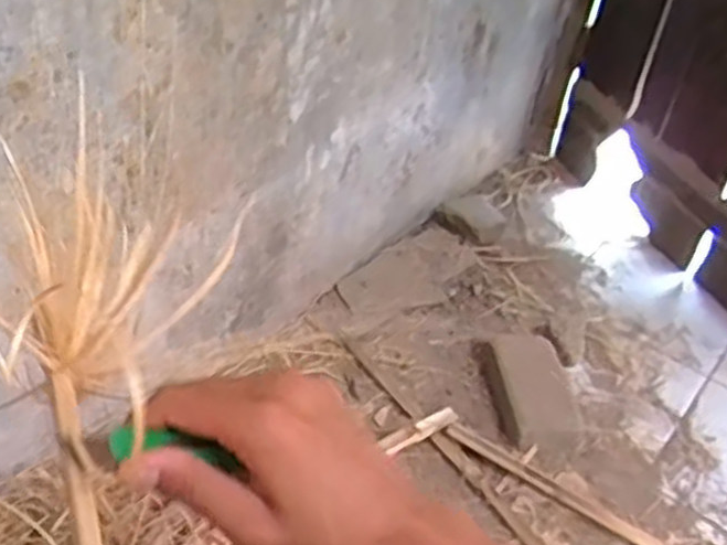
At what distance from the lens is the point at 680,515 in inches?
49.05

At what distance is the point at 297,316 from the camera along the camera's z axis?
145.1cm

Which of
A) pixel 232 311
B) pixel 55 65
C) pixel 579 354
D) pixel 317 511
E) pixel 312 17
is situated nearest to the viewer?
pixel 317 511

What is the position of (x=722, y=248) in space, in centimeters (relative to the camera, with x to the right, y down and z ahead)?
(61.9, -4.2, 153.4)

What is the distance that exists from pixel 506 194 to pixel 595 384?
543mm

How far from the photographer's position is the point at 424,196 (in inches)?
65.56

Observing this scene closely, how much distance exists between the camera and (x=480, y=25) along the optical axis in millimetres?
1539

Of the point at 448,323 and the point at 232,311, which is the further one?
the point at 448,323

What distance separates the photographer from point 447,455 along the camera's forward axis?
4.127ft

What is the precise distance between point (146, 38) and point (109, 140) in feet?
0.393

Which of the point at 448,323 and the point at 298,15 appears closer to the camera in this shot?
the point at 298,15

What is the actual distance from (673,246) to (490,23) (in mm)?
536

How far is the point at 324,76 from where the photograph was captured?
47.79 inches

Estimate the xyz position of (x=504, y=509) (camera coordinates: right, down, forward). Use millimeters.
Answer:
(193, 325, 1209)

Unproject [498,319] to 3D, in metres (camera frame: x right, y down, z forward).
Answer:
(0.236, 0.082, 1.538)

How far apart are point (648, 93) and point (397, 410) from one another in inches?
36.72

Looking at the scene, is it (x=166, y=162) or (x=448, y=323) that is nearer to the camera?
(x=166, y=162)

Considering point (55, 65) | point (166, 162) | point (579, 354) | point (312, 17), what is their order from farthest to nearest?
point (579, 354) > point (312, 17) > point (166, 162) > point (55, 65)

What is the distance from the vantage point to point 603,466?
128.7 cm

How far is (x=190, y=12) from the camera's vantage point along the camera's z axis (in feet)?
3.079

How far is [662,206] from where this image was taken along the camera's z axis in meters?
1.645

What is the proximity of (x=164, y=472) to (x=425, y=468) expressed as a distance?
0.914m

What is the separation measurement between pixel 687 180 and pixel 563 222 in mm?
260
